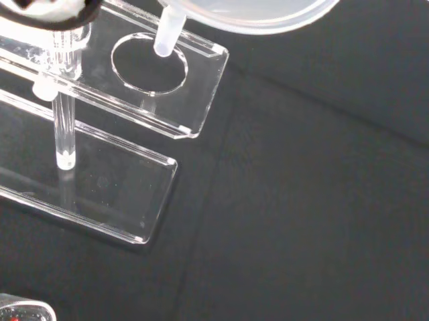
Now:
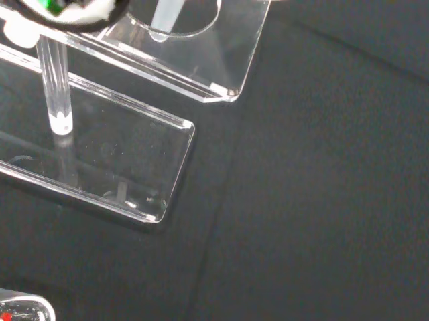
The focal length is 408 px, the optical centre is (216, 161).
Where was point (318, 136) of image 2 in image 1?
[284, 171]
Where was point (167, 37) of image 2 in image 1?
[149, 94]
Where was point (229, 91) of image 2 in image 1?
[192, 130]
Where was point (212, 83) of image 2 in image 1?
[180, 125]
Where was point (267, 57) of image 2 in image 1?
[240, 106]
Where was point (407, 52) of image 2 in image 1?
[361, 101]
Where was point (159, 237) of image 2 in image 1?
[145, 256]
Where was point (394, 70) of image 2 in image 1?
[350, 116]
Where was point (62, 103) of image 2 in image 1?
[68, 143]
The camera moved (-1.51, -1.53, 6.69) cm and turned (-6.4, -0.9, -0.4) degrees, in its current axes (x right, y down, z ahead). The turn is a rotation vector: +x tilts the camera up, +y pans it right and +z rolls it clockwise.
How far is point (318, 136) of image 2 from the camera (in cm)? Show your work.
In image 1: (284, 171)
Lens distortion: small
Corrected for the turn = (284, 171) rotated by (6.4, 0.9, 0.4) degrees = (291, 126)
Shift in x = 291 - 318 = -27 px
Pixels from centre = 291 - 216 = 75 px
Depth = (focal length * move right - pixels from centre * move ahead) / shift = (408 * (-1.51) - 75 * 6.69) / (-27) = (-616.08 - 501.75) / (-27) = -1117.83 / (-27) = 41.4 cm
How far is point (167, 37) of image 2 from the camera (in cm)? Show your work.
In image 1: (149, 94)
Lens distortion: small
Corrected for the turn = (149, 94) rotated by (6.4, 0.9, 0.4) degrees = (155, 46)
Shift in x = 155 - 167 = -12 px
Pixels from centre = 155 - 216 = -61 px
Depth = (focal length * move right - pixels from centre * move ahead) / shift = (408 * (-1.51) - (-61) * 6.69) / (-12) = (-616.08 - (-408.09)) / (-12) = -207.99 / (-12) = 17.3 cm
